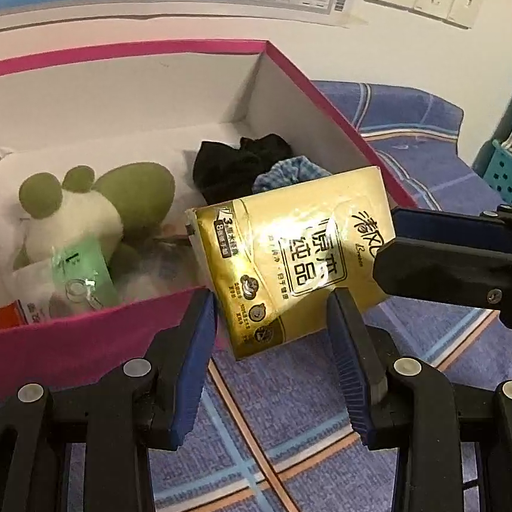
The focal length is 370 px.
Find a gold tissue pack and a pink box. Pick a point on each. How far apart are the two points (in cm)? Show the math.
Gold tissue pack: at (299, 256), depth ≈ 12.3 cm
Pink box: at (76, 336), depth ≈ 13.6 cm
Gap in the image plane ≈ 10.3 cm
Depth gap = 13.6 - 12.3 = 1.3 cm
Straight-line distance = sqrt(gap in the image plane^2 + depth gap^2) = sqrt(10.3^2 + 1.3^2) = 10.4 cm
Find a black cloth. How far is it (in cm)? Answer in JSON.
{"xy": [240, 157], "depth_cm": 31.3}
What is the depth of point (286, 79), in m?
0.333
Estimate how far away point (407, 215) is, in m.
0.141
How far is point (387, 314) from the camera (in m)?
0.292
